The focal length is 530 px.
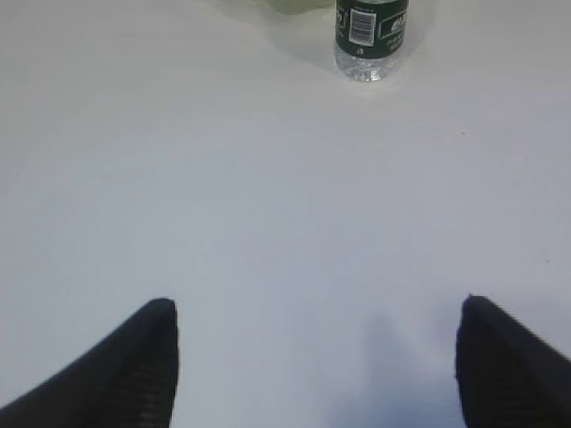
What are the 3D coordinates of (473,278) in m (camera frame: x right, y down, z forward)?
(0.127, 0.044, 0.358)

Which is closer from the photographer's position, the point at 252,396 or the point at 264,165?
the point at 252,396

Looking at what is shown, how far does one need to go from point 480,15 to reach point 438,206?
0.251 m

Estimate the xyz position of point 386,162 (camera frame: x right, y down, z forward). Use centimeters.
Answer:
(8.1, -4.1, 42.1)

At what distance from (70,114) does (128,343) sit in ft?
1.359

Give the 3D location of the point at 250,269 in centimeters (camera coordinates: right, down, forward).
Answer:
(-2.4, 3.8, 37.0)

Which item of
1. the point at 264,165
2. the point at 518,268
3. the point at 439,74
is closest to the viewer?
the point at 518,268

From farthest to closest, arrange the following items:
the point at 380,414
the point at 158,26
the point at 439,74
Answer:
the point at 158,26, the point at 439,74, the point at 380,414

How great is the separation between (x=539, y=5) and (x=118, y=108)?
16.82 inches

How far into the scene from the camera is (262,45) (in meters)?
0.511

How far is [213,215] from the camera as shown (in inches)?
15.67

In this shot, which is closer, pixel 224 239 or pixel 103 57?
pixel 224 239

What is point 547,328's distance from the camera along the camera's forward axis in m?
0.336

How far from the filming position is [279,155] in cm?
43.0

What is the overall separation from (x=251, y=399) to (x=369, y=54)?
0.952ft

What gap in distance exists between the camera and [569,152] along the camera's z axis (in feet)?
1.373

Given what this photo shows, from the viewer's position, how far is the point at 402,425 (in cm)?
30.8

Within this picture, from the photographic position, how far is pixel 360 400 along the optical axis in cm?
31.7

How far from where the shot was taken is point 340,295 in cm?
35.6

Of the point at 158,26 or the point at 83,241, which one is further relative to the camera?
the point at 158,26

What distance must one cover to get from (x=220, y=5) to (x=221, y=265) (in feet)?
1.010

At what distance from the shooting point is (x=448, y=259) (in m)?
0.367

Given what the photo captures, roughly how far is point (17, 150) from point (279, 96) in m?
0.219
